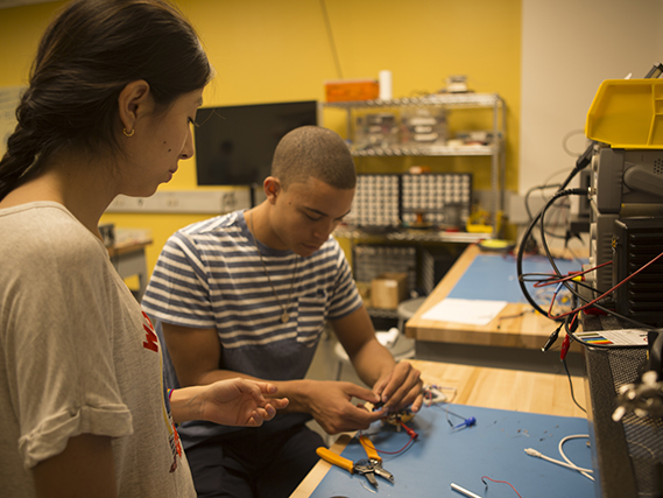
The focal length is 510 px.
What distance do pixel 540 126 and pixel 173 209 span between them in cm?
300

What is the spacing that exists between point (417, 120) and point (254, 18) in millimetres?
1659

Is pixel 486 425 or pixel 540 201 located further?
pixel 540 201

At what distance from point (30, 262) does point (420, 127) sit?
3079mm

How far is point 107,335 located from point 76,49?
14.0 inches

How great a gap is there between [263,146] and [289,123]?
0.87 feet

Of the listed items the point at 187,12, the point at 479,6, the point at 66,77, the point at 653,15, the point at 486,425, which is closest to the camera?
the point at 66,77

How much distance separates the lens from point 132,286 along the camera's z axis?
4483mm

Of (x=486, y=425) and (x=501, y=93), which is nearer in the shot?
(x=486, y=425)

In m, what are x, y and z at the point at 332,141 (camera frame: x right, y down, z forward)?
(0.00, -0.27, 1.27)

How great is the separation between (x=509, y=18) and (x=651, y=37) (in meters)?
0.86

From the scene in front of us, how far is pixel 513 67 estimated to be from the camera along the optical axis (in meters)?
3.41

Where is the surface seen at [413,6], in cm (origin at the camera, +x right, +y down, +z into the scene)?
(57, -169, 357)

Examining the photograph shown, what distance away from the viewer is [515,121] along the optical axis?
3.45m

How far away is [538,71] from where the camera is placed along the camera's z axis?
125 inches

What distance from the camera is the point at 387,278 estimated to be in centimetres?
350

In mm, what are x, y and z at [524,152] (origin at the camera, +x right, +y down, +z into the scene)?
(1251, -625, 3307)

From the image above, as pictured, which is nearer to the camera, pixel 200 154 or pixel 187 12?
pixel 187 12

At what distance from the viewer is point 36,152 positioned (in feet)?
2.18

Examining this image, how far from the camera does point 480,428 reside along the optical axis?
3.40 feet

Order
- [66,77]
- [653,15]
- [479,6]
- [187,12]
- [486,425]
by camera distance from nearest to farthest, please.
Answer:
[66,77], [187,12], [486,425], [653,15], [479,6]

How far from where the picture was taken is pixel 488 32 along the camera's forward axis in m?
3.42

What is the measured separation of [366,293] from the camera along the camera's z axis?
3.51 meters
